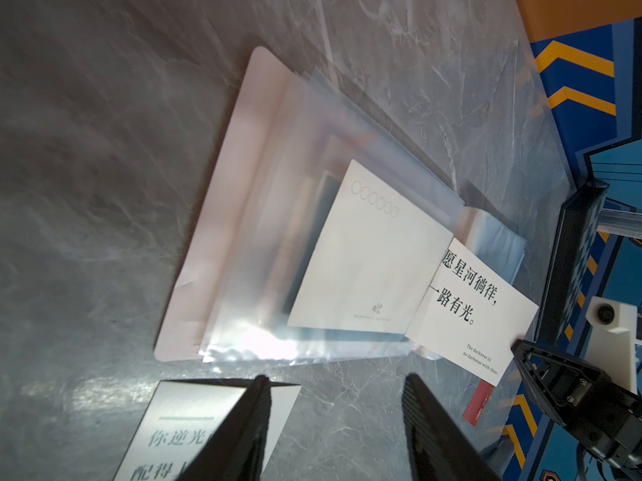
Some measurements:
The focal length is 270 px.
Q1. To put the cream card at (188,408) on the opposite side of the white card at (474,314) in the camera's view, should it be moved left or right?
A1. right

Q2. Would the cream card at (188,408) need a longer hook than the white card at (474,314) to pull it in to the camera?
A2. no

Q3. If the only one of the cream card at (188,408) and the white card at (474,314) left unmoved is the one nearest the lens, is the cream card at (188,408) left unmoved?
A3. yes

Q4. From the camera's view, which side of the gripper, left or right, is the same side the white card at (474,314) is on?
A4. right

